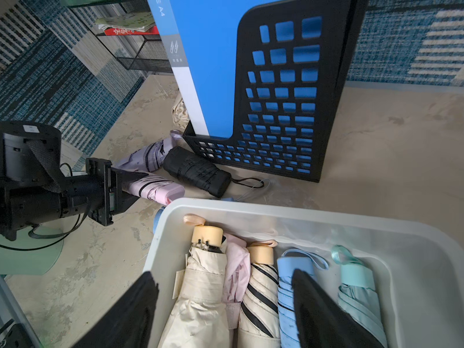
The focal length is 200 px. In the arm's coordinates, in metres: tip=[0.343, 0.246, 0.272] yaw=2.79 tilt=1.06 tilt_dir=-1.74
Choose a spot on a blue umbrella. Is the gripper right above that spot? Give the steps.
Blue umbrella: pixel (284, 286)
Going straight down, the gripper lands at: (272, 297)
Offset right in the picture ~ 0.017 m
Offset up in the picture ~ 0.012 m
Picture right, in the arm's axes = (cos(yaw), sin(yaw)) = (cos(2.79), sin(2.79)) = (-0.939, 0.344)
Picture up, in the arm's axes = (-sin(yaw), cos(yaw)) = (-0.344, -0.939)
Move = offset right * picture right + offset up * picture up = 0.017 * (-0.939, 0.344) + 0.012 * (-0.344, -0.939) = (-0.020, -0.005) m
Target = tip + move = (0.343, 0.246) + (-0.020, -0.005) = (0.323, 0.241) m
Length of the move = sqrt((-0.020)**2 + (-0.005)**2) = 0.021 m
Lined up (within 0.02 m)? 0.021 >= 0.02, so no
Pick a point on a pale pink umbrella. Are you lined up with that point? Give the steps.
Pale pink umbrella: pixel (235, 264)
Going straight down, the gripper lands at: (272, 297)
Offset right in the picture ~ -0.043 m
Offset up in the picture ~ 0.036 m
Picture right, in the arm's axes = (cos(yaw), sin(yaw)) = (cos(2.79), sin(2.79)) = (-0.939, 0.344)
Picture up, in the arm's axes = (-sin(yaw), cos(yaw)) = (-0.344, -0.939)
Move = offset right * picture right + offset up * picture up = -0.043 * (-0.939, 0.344) + 0.036 * (-0.344, -0.939) = (0.028, -0.049) m
Target = tip + move = (0.343, 0.246) + (0.028, -0.049) = (0.371, 0.197) m
Length of the move = sqrt(0.028**2 + (-0.049)**2) = 0.056 m
Lined up (within 0.02 m)? 0.056 >= 0.02, so no
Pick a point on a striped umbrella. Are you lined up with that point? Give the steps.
Striped umbrella: pixel (261, 289)
Going straight down, the gripper lands at: (272, 297)
Offset right in the picture ~ -0.013 m
Offset up in the picture ~ 0.009 m
Picture right, in the arm's axes = (cos(yaw), sin(yaw)) = (cos(2.79), sin(2.79)) = (-0.939, 0.344)
Picture up, in the arm's axes = (-sin(yaw), cos(yaw)) = (-0.344, -0.939)
Move = offset right * picture right + offset up * picture up = -0.013 * (-0.939, 0.344) + 0.009 * (-0.344, -0.939) = (0.009, -0.013) m
Target = tip + move = (0.343, 0.246) + (0.009, -0.013) = (0.352, 0.233) m
Length of the move = sqrt(0.009**2 + (-0.013)**2) = 0.016 m
Lined up (within 0.02 m)? 0.016 < 0.02, so yes
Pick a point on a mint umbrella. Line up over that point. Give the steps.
Mint umbrella: pixel (357, 286)
Going straight down, the gripper lands at: (272, 297)
Offset right in the picture ~ 0.102 m
Offset up in the picture ~ 0.010 m
Picture right, in the arm's axes = (cos(yaw), sin(yaw)) = (cos(2.79), sin(2.79)) = (-0.939, 0.344)
Picture up, in the arm's axes = (-sin(yaw), cos(yaw)) = (-0.344, -0.939)
Move = offset right * picture right + offset up * picture up = 0.102 * (-0.939, 0.344) + 0.010 * (-0.344, -0.939) = (-0.099, 0.026) m
Target = tip + move = (0.343, 0.246) + (-0.099, 0.026) = (0.244, 0.272) m
Length of the move = sqrt((-0.099)**2 + 0.026**2) = 0.102 m
Lined up to begin with (within 0.02 m)? 0.102 >= 0.02, so no
